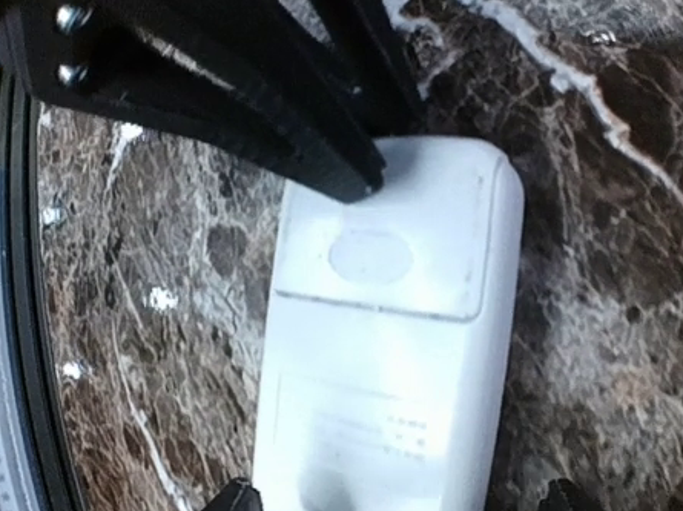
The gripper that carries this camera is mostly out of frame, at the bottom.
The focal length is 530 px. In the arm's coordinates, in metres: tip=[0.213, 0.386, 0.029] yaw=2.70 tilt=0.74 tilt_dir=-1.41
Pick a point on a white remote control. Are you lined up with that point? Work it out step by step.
White remote control: at (395, 284)
Spot straight below the gripper: (401, 507)
Error right in the image ≈ -0.001 m
Error up in the image ≈ 0.044 m
Image right, in the arm's axes = (cos(yaw), sin(yaw)) = (cos(2.70), sin(2.70)) = (-0.904, 0.427)
Image up, in the arm's axes = (-sin(yaw), cos(yaw)) = (-0.427, -0.904)
Move = error right × image right + error up × image up = -0.001 × (-0.904, 0.427) + 0.044 × (-0.427, -0.904) = (-0.018, -0.040) m
Goal = tip + move = (0.213, 0.386) + (-0.018, -0.040) = (0.195, 0.346) m
Distance to move = √((-0.018)² + (-0.040)²) = 0.044 m
Lined up (within 0.02 m)? 0.044 ≥ 0.02, so no
